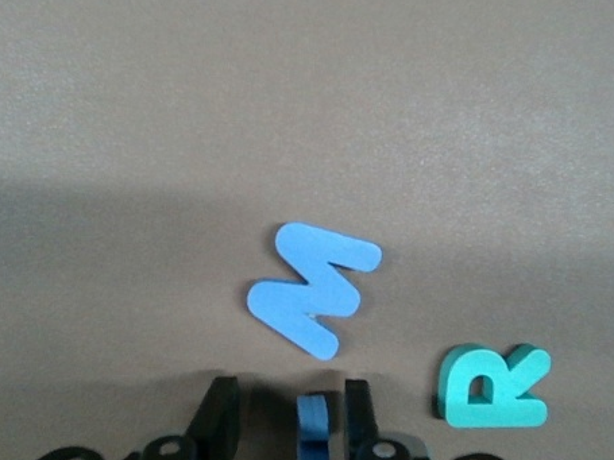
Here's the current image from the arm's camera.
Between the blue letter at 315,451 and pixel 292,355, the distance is 30 millimeters.
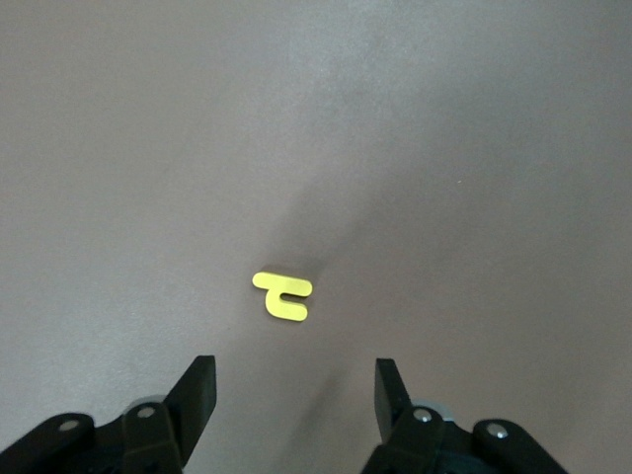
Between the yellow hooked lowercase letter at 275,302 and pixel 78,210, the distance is 121 millimeters.
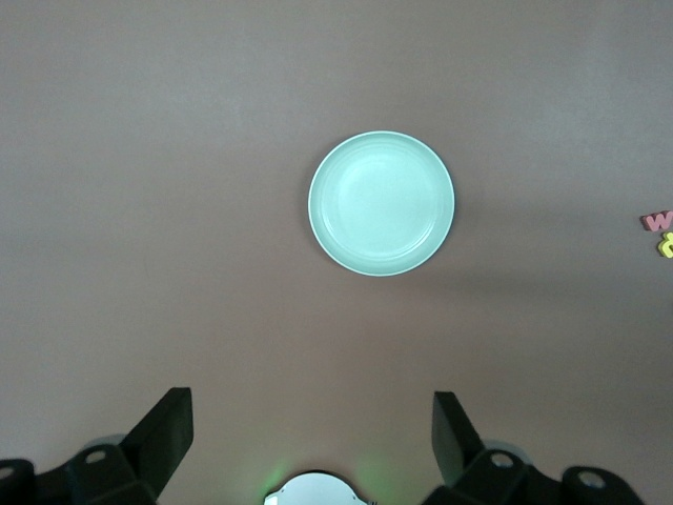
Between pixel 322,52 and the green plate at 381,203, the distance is 216 millimeters.
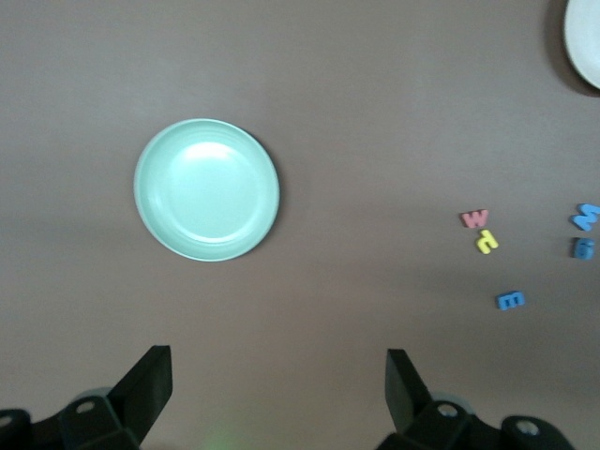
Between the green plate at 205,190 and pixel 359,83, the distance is 264 millimeters.
